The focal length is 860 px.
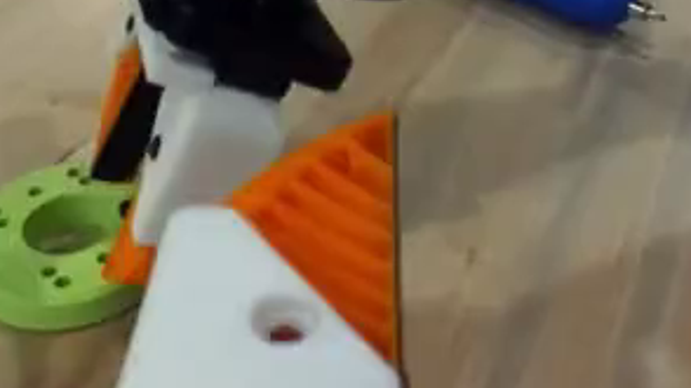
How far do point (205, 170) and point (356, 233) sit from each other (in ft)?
0.522

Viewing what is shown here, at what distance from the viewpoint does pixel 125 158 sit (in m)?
0.359

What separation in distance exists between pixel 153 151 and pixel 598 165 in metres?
0.242

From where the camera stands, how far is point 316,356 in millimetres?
128

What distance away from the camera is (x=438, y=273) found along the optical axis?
0.386 meters

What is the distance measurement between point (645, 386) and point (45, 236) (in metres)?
0.263

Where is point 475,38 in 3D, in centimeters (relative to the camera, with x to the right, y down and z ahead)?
(8.4, -9.9, 53.6)

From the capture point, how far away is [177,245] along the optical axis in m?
0.146

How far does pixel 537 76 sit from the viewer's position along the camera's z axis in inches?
19.94

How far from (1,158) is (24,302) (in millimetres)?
121

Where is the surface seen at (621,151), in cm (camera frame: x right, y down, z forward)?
(14.9, -2.3, 45.2)

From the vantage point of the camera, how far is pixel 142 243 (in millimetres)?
329

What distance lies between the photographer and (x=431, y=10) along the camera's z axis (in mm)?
564

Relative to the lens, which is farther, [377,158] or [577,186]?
[577,186]

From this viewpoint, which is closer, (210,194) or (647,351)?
(210,194)

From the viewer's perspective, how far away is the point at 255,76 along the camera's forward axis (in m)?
0.290

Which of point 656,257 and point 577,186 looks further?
point 577,186

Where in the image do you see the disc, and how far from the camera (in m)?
(36, 250), 0.368 m
